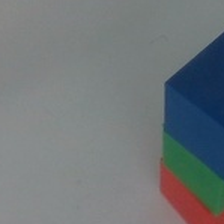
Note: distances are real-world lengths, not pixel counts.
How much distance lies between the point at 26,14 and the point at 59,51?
2.04 inches

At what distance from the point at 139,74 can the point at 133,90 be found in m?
0.017

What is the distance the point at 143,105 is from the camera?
53.5 centimetres

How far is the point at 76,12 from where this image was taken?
59.5 cm

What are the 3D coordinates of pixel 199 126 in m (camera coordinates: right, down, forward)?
(0.045, 0.008, 0.353)

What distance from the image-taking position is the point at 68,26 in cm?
58.7

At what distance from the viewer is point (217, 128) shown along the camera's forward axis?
0.336 metres

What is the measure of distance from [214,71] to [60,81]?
0.227 meters

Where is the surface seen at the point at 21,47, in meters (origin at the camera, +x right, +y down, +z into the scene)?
(-0.074, -0.054, 0.578)

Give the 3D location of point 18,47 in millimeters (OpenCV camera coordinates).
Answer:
(-76, -54, 579)

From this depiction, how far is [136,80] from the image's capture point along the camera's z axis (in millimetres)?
549

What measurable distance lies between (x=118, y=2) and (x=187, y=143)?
250mm

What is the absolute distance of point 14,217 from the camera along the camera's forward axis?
0.492 meters

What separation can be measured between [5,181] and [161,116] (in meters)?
0.126

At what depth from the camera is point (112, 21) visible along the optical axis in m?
0.586

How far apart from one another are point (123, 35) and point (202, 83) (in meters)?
0.239

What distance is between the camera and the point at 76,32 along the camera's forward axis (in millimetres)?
583

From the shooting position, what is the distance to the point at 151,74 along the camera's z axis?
55.1 centimetres
